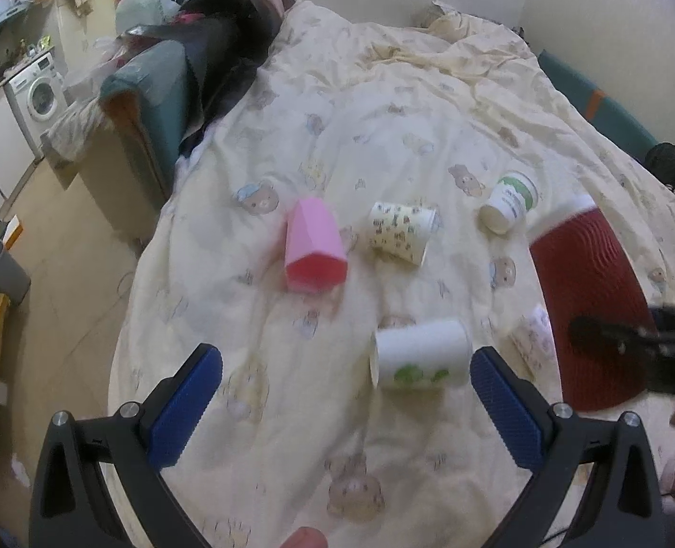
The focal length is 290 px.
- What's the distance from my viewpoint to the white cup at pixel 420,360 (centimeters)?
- Approx. 22.7 cm
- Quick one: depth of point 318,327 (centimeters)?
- Approx. 29.3 cm
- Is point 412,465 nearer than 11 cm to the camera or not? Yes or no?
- No
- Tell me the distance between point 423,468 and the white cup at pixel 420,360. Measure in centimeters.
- Approx. 11.4 cm
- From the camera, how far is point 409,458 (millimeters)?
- Approx. 229 mm
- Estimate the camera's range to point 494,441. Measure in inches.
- Approx. 9.3 in
